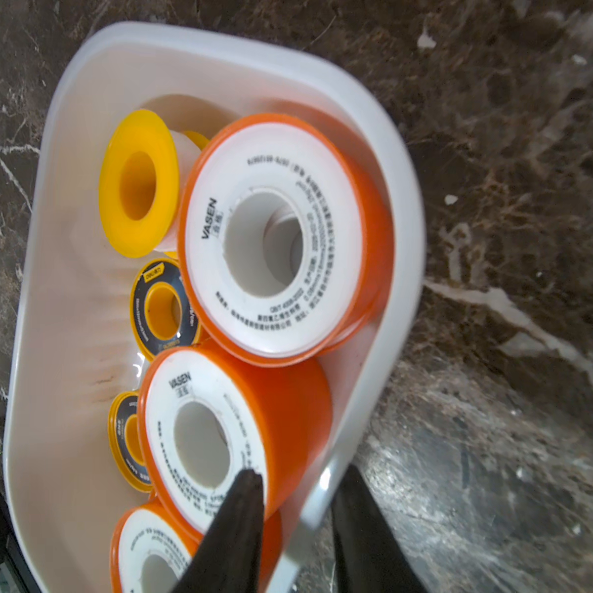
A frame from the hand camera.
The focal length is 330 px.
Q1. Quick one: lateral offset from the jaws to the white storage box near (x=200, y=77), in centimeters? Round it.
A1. 3 centimeters to the left, roughly.

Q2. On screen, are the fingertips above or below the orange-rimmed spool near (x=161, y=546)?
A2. In the picture, the fingertips are above the orange-rimmed spool near (x=161, y=546).

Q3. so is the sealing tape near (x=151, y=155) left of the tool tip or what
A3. yes

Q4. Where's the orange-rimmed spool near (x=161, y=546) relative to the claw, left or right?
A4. Left.

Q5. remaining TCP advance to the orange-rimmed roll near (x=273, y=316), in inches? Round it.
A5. Looks like 1 inch.

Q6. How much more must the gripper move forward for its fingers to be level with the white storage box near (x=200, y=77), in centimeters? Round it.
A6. Approx. 7 centimeters.

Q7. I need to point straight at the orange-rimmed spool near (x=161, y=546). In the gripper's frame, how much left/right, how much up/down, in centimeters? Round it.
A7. It's 6 centimeters to the left and 7 centimeters down in the gripper's frame.

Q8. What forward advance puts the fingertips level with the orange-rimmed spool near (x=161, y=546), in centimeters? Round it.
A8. Approximately 2 centimeters.

